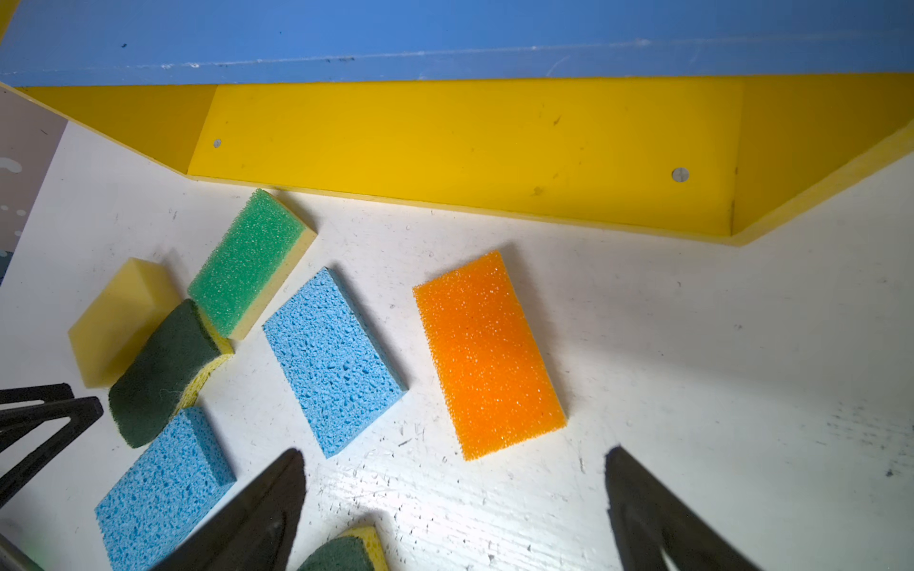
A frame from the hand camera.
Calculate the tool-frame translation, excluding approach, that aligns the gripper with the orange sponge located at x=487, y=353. It's 23 mm right and 49 mm down in the gripper's frame.
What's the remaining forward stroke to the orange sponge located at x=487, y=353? That'd be 109 mm.
